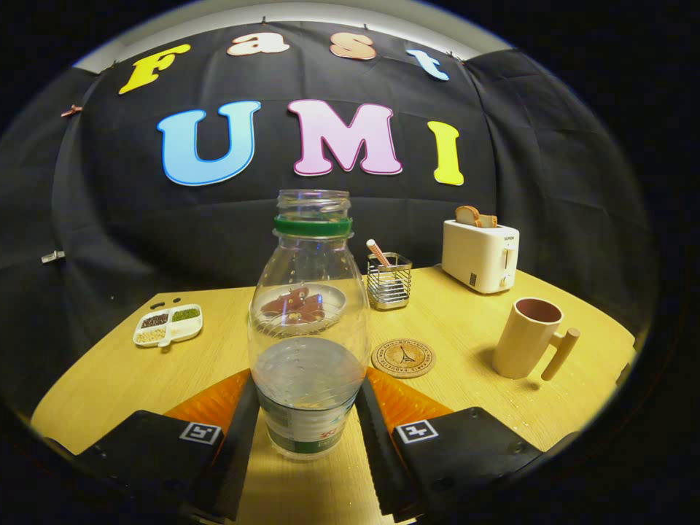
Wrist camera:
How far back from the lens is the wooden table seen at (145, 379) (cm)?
It's about 21.3 cm away.
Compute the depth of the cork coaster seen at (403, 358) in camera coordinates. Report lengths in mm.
It's about 312 mm away.
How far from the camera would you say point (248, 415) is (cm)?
The depth is 8.5 cm.
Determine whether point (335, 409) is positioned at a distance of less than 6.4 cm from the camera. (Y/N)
N
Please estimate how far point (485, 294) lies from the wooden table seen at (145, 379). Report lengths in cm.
They're about 73.0 cm apart.
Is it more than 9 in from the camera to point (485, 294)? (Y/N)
Y
